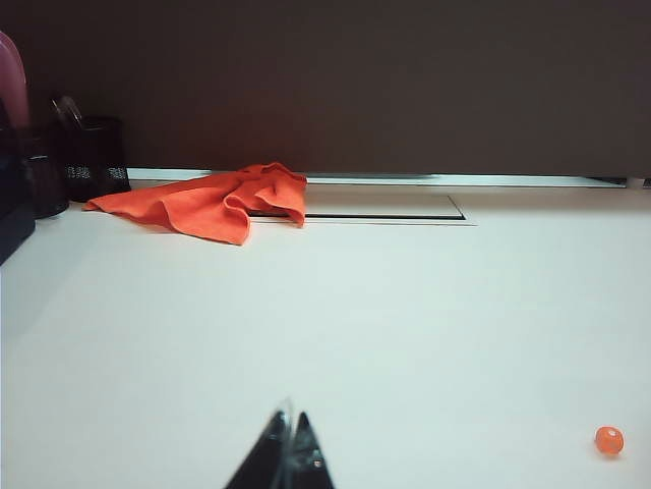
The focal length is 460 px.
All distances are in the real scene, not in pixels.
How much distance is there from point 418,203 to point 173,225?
33.2 cm

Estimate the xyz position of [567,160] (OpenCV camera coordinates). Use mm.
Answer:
(354, -130, 706)

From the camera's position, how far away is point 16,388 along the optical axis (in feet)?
1.048

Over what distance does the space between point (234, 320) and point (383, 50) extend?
1.374ft

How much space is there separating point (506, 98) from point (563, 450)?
0.507 m

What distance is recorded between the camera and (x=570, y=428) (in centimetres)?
30.4

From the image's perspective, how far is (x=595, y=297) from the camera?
1.477ft

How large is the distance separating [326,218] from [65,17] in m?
0.414

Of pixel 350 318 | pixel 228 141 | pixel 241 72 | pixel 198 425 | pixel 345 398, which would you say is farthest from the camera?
pixel 228 141

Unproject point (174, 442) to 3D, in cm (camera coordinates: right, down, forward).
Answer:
(-9.8, 12.0, 28.4)

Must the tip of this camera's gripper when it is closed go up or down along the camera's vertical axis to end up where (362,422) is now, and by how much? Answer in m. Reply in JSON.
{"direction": "down", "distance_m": 0.078}

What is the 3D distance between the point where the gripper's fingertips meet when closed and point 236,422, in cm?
22.5

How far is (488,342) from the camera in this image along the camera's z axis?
38.2 centimetres

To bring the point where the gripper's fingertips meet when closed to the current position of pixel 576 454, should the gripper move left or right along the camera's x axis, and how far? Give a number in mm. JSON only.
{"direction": "right", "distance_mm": 158}

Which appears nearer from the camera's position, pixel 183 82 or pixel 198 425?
pixel 198 425

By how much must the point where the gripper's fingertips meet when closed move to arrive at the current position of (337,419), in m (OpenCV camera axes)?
(0.011, 0.076, 0.210)

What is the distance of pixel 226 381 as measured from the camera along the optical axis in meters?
0.333

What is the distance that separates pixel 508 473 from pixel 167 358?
0.810 ft

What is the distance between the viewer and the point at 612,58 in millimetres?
634

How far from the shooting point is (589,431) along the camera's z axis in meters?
0.302

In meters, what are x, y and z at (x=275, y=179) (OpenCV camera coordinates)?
(-0.082, -0.092, 0.641)

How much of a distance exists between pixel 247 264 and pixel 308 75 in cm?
29.3

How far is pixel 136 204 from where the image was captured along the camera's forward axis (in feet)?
1.944

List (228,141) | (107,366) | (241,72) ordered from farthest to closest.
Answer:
(228,141) > (241,72) > (107,366)

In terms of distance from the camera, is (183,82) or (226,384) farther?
(183,82)

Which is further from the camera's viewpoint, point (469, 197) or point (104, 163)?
point (469, 197)

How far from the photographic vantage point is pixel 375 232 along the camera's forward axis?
1.866 feet
